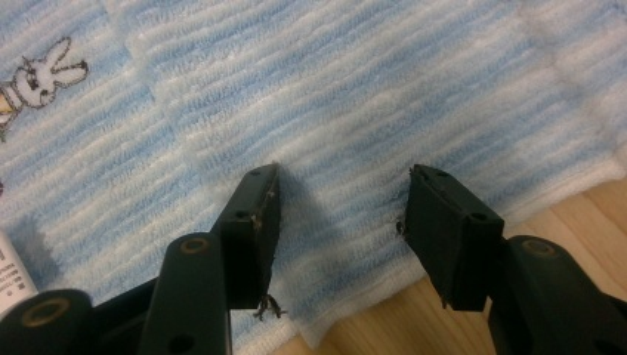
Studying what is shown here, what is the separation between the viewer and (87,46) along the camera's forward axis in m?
0.135

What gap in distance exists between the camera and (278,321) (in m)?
0.105

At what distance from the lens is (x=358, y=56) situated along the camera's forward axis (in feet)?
0.412

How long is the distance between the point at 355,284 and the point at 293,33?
3.99 inches

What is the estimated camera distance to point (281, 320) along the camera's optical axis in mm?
105

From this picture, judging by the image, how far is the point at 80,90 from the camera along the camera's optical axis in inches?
5.08

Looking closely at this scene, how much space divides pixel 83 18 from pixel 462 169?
0.165 meters

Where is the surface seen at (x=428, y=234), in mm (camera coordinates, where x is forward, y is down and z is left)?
(88, 16, -31)

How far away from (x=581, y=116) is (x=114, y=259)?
0.183 metres

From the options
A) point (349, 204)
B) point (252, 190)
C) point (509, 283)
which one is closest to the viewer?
point (509, 283)

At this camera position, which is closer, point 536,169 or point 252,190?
point 252,190

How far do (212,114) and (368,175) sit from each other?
2.41 inches

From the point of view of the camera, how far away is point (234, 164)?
0.119 m

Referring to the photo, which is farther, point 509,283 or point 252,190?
point 252,190

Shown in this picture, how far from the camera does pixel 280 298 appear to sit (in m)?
0.107

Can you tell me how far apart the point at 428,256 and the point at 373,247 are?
2.4 centimetres

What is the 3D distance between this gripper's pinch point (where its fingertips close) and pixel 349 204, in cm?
0.5

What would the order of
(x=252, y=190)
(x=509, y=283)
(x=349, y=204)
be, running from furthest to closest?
(x=349, y=204)
(x=252, y=190)
(x=509, y=283)

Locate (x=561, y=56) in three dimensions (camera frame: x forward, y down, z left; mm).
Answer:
(125, -47, -97)

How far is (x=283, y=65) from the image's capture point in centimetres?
12.6

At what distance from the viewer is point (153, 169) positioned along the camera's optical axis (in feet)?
0.389

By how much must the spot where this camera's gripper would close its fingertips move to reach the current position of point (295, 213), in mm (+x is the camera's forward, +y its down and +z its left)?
(3, 7, 15)

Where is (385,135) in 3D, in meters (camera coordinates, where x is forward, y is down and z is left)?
(0.114, -0.015, -0.026)

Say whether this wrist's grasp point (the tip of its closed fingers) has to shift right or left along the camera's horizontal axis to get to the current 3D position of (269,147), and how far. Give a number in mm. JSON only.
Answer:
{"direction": "left", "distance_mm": 25}

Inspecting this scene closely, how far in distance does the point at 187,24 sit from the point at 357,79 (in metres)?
0.074

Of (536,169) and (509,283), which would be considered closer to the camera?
(509,283)

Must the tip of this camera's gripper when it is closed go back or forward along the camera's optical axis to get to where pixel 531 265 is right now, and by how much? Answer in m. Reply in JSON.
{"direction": "back", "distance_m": 0.048}
